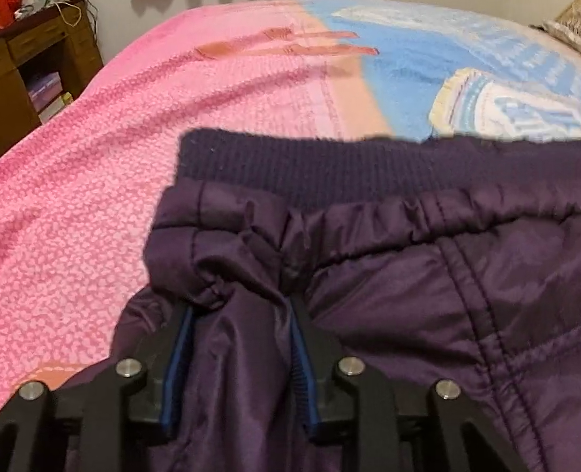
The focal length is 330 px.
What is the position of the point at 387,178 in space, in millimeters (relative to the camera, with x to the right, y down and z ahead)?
(47, -26, 149)

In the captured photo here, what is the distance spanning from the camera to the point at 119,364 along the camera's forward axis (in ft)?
0.228

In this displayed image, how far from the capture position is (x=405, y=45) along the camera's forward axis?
432mm

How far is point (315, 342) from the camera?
8.9 centimetres

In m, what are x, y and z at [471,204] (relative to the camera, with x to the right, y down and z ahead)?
(0.087, -0.014, 0.139)

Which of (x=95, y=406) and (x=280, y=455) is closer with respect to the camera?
(x=95, y=406)

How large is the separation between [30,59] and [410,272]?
5.791 feet

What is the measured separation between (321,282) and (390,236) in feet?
0.114

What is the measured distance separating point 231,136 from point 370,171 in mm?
69

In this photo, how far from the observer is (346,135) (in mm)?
254

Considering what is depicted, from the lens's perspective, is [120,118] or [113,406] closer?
[113,406]

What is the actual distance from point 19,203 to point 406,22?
2.458 ft

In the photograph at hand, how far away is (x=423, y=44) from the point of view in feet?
1.451

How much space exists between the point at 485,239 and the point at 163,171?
0.198m

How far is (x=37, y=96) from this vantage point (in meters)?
1.071

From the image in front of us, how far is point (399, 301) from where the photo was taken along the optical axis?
0.386 ft

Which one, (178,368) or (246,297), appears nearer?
(178,368)

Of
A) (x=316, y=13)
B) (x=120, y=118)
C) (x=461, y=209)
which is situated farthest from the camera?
(x=316, y=13)

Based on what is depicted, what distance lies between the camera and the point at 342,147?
0.155 meters

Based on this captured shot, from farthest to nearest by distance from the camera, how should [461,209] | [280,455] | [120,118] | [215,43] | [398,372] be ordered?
[215,43]
[120,118]
[461,209]
[398,372]
[280,455]

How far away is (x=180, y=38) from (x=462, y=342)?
61.0cm

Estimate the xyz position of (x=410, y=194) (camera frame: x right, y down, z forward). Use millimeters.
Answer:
(56, -18, 145)

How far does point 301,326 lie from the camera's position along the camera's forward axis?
96 millimetres
